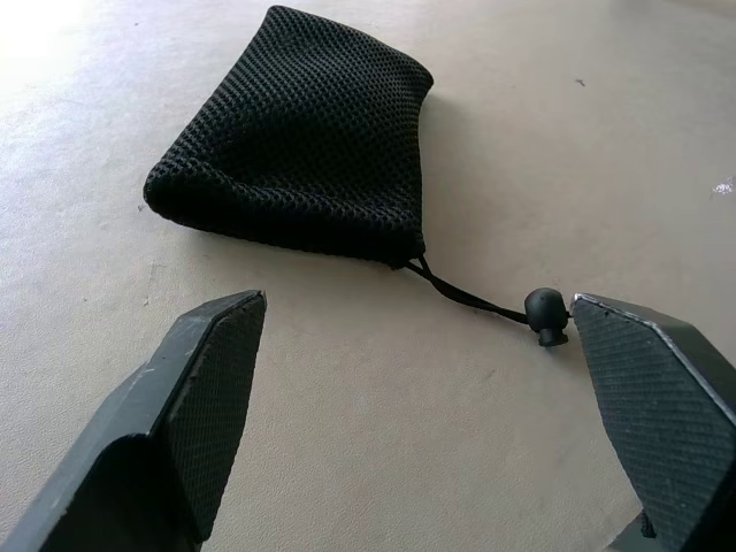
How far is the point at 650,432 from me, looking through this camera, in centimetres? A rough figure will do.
About 7 cm.

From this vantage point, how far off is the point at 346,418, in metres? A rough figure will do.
About 0.13 m.

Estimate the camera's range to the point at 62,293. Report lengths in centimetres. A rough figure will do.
About 14 cm.

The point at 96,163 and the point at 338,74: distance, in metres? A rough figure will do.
About 0.11 m.

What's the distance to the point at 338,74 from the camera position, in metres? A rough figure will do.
About 0.20 m.

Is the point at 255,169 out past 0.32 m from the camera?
No.

